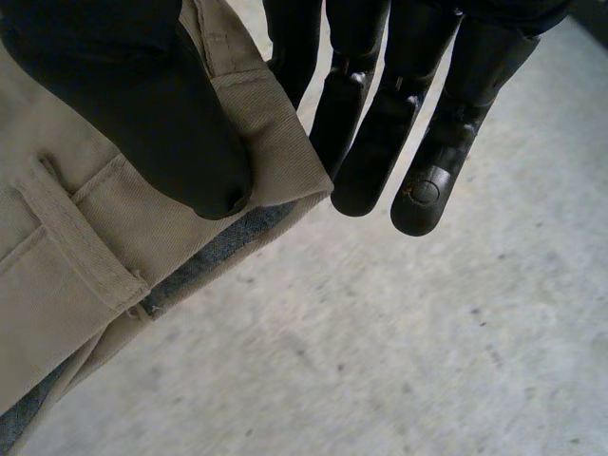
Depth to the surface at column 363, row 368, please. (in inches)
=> 21.8 inches
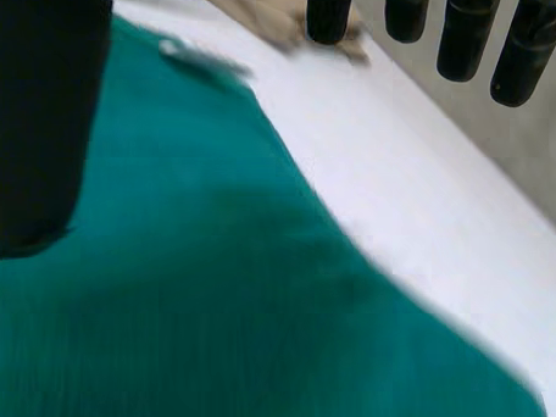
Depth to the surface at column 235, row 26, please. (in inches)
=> 17.8 inches
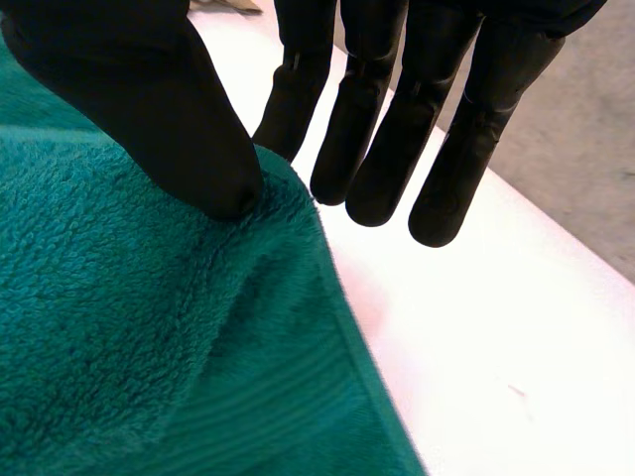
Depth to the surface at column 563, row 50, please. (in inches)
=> 20.2 inches
